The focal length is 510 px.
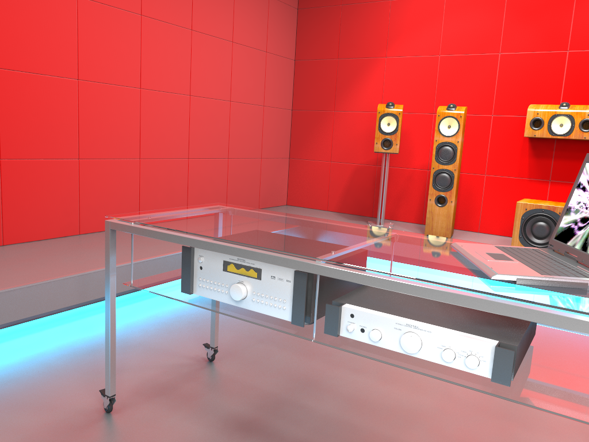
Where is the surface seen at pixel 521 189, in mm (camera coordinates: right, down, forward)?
(1872, -263, 4208)

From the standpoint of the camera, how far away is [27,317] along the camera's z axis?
2520 mm

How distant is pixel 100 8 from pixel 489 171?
323cm

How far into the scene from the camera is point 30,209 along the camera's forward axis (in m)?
3.08

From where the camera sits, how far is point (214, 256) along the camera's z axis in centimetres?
146

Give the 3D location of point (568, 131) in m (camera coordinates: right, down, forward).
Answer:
(2.03, -0.66, 3.77)

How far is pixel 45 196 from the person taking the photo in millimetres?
3150

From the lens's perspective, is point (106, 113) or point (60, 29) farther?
point (106, 113)

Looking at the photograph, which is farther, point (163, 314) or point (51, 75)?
point (51, 75)

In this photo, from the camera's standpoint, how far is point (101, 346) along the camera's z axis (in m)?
2.28

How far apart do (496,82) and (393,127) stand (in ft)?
3.09

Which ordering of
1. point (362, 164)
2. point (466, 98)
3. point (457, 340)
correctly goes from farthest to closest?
point (362, 164) → point (466, 98) → point (457, 340)

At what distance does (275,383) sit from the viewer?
2039 mm

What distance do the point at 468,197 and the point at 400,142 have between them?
30.4 inches

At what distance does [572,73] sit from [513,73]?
425 mm

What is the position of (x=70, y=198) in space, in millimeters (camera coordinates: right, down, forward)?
(-1446, -147, 3293)

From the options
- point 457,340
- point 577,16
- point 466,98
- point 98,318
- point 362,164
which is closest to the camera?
point 457,340

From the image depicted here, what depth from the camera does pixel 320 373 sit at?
2.15 metres

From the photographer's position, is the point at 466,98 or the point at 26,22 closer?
the point at 26,22

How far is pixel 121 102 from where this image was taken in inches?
139

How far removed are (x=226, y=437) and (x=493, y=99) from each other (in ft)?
11.9

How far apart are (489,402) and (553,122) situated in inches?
103

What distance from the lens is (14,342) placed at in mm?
2268
